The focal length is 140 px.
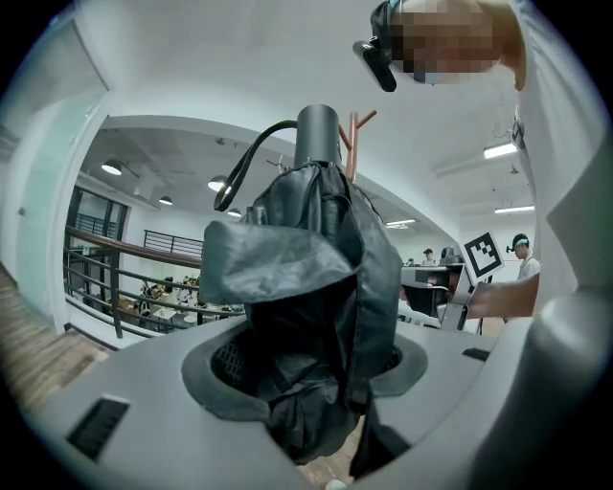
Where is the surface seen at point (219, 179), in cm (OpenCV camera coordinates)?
(-164.5, -123.0, 235.9)

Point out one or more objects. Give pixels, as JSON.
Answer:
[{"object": "folded black umbrella", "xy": [310, 317]}]

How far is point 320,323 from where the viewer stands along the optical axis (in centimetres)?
7.6

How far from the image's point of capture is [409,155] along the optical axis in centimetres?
222.4

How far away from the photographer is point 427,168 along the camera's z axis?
8.408 feet

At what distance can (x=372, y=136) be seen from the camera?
182.1 centimetres

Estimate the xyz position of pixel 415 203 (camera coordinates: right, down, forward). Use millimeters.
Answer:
(2006, -761, 2261)

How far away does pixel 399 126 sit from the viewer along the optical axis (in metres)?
1.777

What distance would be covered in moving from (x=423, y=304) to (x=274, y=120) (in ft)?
5.905

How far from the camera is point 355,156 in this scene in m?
0.433

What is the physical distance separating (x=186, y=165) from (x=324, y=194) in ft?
16.220

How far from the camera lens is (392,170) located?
201.1 cm

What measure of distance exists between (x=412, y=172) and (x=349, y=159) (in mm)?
2972

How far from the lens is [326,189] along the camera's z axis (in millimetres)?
83
